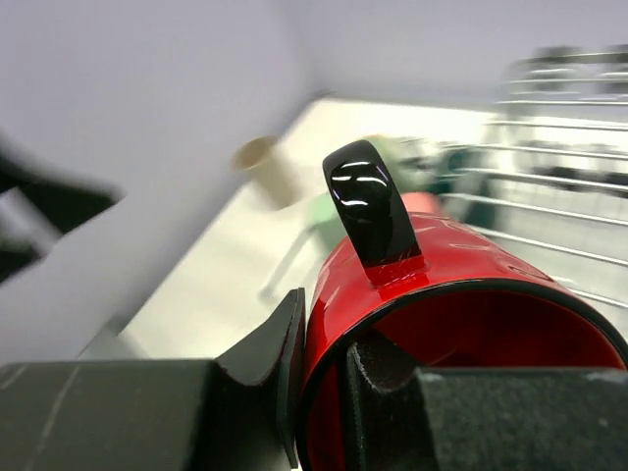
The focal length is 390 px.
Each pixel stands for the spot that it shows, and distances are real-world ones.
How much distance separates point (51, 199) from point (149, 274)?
55.3 cm

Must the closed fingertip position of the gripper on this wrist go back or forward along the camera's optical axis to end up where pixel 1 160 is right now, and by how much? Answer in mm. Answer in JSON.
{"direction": "forward", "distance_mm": 154}

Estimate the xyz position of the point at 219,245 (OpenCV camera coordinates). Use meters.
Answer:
(-0.212, 0.009, 0.799)

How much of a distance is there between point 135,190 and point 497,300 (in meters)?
0.769

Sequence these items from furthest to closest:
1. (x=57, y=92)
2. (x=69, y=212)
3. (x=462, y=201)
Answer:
(x=57, y=92), (x=462, y=201), (x=69, y=212)

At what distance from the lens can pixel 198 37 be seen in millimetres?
764

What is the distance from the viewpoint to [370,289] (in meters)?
0.096

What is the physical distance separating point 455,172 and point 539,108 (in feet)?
1.147

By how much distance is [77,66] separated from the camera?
24.86 inches

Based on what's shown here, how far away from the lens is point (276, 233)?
2.453 ft

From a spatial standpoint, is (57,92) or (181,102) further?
(181,102)

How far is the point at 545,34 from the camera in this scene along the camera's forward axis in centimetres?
56.8

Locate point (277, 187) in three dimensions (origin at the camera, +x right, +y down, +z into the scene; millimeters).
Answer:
(-84, -102, 731)

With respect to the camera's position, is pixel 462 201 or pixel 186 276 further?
pixel 186 276

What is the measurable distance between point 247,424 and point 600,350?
99 mm

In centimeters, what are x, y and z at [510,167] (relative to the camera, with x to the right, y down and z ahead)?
(29.9, -11.8, 60.8)

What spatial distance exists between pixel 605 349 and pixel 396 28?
741mm

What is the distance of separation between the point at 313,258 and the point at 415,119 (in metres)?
0.355

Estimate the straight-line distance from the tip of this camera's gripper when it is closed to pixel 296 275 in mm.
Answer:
517

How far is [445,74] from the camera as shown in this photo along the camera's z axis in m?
0.722

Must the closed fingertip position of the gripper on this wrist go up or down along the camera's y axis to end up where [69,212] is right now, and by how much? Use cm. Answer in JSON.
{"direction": "up", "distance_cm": 4.2}

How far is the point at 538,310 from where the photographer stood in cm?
11.9

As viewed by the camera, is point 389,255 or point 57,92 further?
point 57,92

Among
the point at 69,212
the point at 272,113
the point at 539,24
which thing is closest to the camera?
the point at 69,212

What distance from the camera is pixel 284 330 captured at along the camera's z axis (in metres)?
0.096

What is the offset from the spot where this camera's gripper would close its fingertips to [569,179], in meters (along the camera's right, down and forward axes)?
(0.299, -0.093, 0.310)

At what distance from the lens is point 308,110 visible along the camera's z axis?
0.962 m
